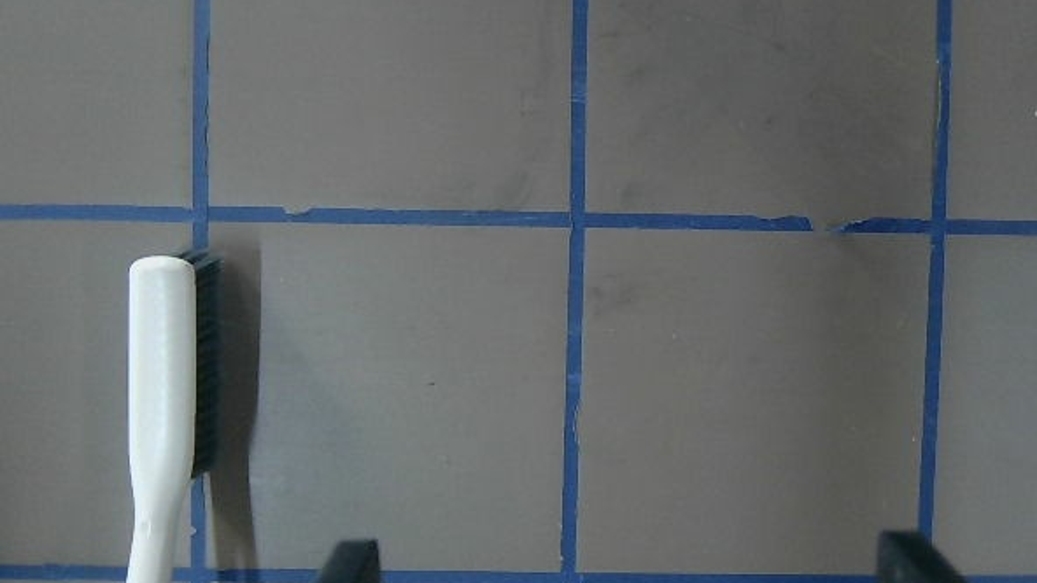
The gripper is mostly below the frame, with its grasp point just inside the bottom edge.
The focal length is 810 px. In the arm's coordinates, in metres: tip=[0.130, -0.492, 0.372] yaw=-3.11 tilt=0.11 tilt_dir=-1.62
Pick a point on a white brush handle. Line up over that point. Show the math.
White brush handle: pixel (162, 280)
Spot straight below the gripper: (580, 359)
Error right in the picture ≈ -0.243 m
Error up in the picture ≈ 0.055 m
Picture right, in the arm's axes = (cos(yaw), sin(yaw)) = (cos(-3.11), sin(-3.11)) = (-1.000, -0.032)
Picture up, in the arm's axes = (-sin(yaw), cos(yaw)) = (0.032, -1.000)
Move = error right × picture right + error up × picture up = -0.243 × (-1.000, -0.032) + 0.055 × (0.032, -1.000) = (0.245, -0.047) m
New position = tip + move = (0.130, -0.492) + (0.245, -0.047) = (0.375, -0.539) m
Length of the move = √(0.245² + (-0.047)²) = 0.249 m
Lined up before moving (within 0.02 m)? 0.249 ≥ 0.02, so no
